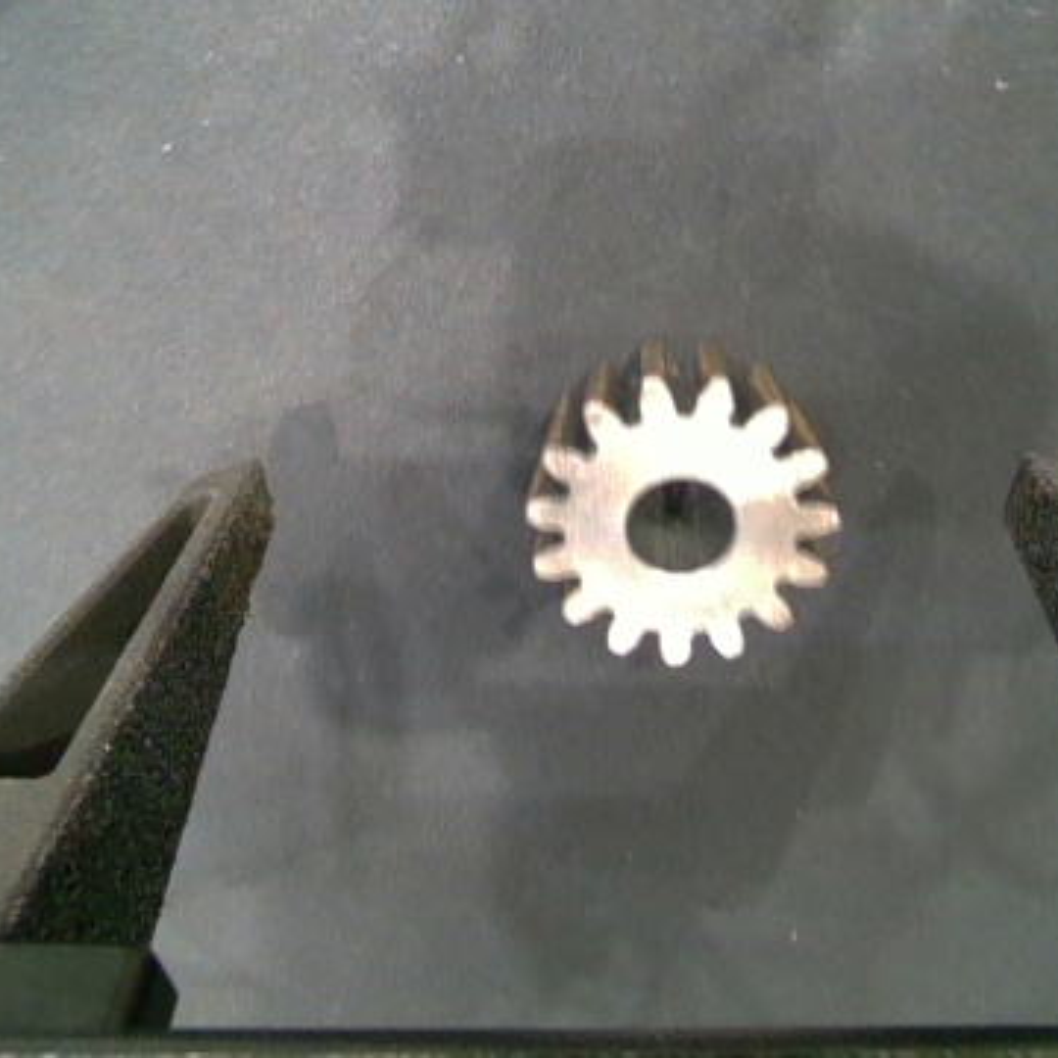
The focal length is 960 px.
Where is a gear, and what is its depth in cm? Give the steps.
Position in the image: (703, 454)
Endpoints: (567, 581), (806, 426)
Apparent span = √((806 − 567)² + (581 − 426)²) = 285 px
Actual span ≈ 4.0 cm
Depth = focal length × actual span ÷ apparent span = 960 × 4.0 ÷ 285 = 13.5 cm
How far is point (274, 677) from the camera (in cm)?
17.6
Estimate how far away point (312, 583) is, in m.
0.167
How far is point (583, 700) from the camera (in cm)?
17.2
